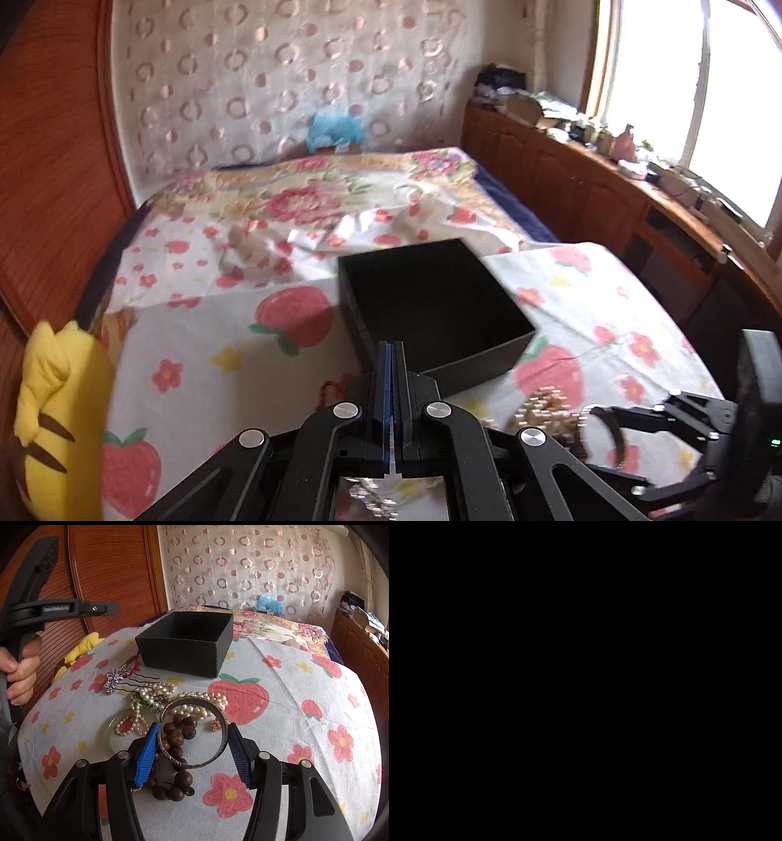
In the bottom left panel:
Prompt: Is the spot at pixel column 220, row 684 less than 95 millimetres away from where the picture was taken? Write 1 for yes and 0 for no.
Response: 0

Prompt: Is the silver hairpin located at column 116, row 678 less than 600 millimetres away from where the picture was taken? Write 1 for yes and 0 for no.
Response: 1

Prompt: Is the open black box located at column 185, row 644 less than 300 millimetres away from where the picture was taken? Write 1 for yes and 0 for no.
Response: 1

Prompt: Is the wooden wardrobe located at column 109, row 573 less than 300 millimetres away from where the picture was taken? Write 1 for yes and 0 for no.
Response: 0

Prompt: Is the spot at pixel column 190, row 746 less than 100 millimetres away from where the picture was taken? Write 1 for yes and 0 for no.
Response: 0

